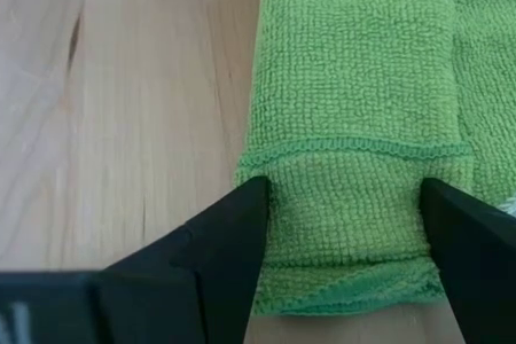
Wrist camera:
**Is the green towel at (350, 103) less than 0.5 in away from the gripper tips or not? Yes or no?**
no

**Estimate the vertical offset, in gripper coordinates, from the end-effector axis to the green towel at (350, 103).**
up by 0.9 in

